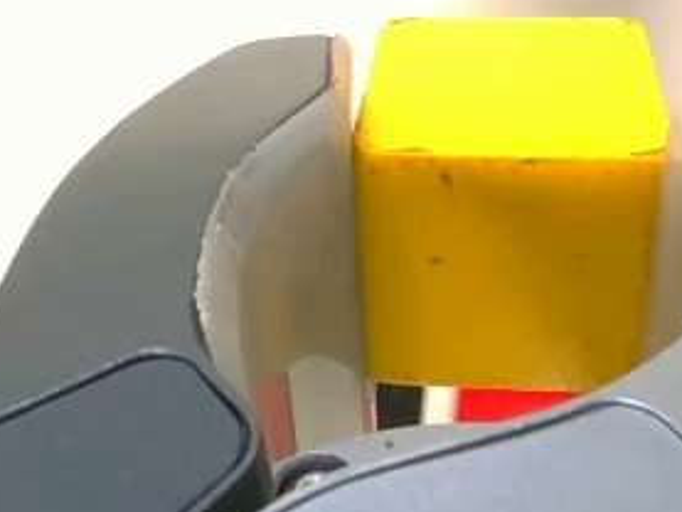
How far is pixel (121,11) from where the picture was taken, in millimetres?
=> Roughly 266 millimeters
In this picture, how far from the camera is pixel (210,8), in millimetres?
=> Roughly 261 millimeters
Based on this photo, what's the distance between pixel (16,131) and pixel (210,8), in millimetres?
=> Roughly 79 millimeters
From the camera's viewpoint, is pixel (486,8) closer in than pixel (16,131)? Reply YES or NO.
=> YES
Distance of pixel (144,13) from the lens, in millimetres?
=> Roughly 265 millimeters
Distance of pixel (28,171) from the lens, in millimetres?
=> Roughly 304 millimeters
